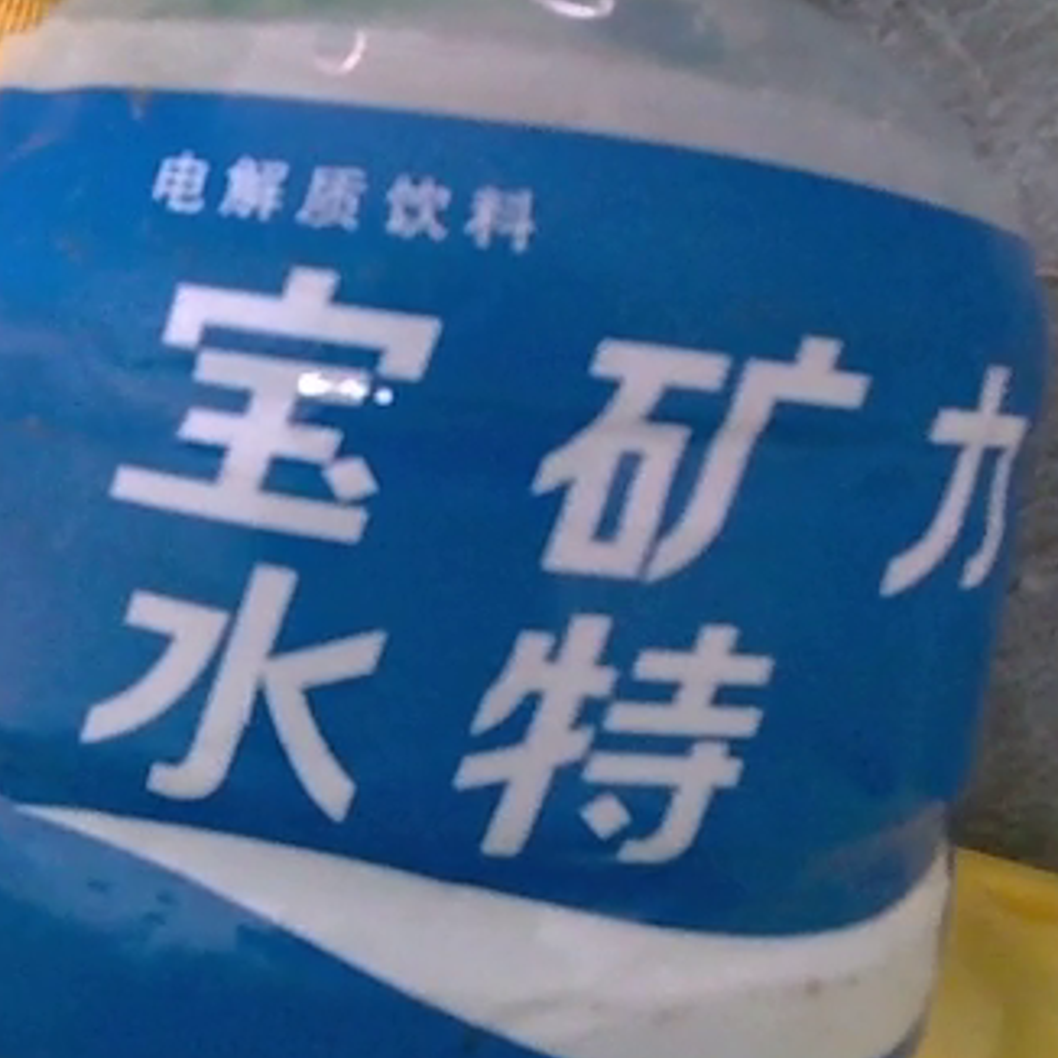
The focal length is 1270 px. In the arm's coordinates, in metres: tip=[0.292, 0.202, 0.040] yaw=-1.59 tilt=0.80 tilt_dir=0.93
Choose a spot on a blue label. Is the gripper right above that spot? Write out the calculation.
Blue label: at (426, 595)
Where the gripper would land: (378, 898)
Gap right in the picture: about 0.024 m
Gap up in the picture: about 0.028 m
Picture right, in the arm's axes = (cos(yaw), sin(yaw)) = (cos(-1.59), sin(-1.59)) = (-0.019, -1.000)
Picture up, in the arm's axes = (-sin(yaw), cos(yaw)) = (1.000, -0.019)
Move = gap right * picture right + gap up * picture up = 0.024 * (-0.019, -1.000) + 0.028 * (1.000, -0.019) = (0.028, -0.025) m
Goal = tip + move = (0.292, 0.202) + (0.028, -0.025) = (0.320, 0.177) m
Distance to move = sqrt(0.028^2 + (-0.025)^2) = 0.038 m
Lined up (within 0.02 m)? 0.038 >= 0.02, so no
